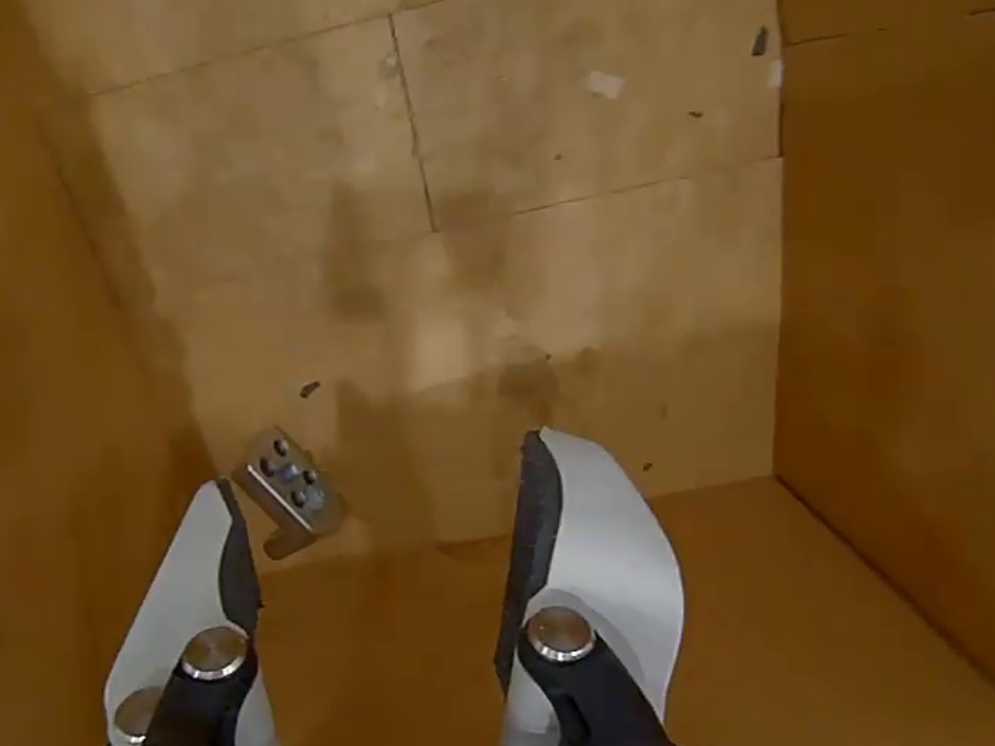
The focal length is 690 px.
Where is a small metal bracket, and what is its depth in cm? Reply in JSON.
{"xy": [296, 486], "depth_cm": 25.2}
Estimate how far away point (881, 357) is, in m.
0.184
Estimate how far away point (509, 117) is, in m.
0.205
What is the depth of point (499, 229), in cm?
22.0
